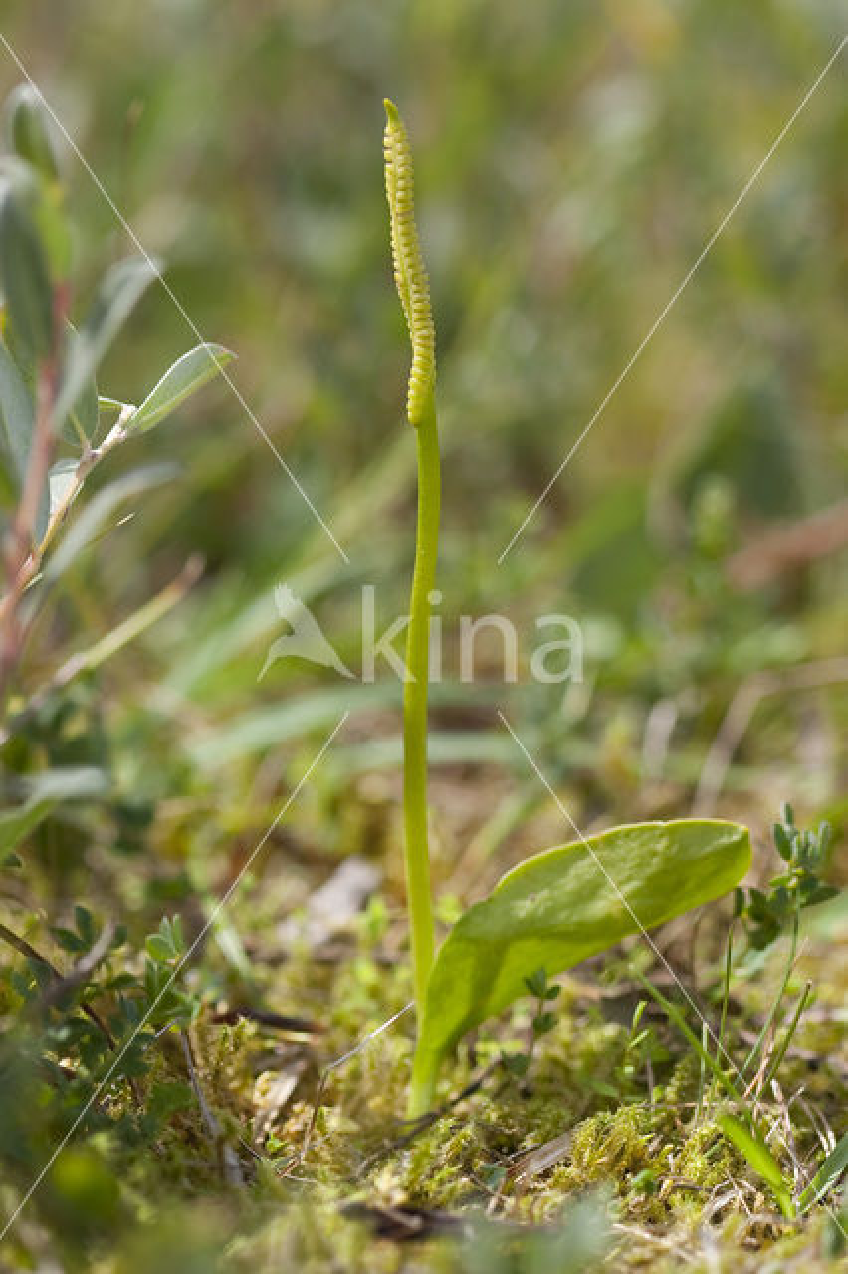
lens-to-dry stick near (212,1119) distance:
22.9 cm
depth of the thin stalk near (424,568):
22.4 cm
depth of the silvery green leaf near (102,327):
20.8 cm
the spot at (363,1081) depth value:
25.5 cm
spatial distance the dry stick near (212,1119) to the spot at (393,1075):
3.5 cm
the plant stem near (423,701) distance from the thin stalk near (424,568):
1.7 cm
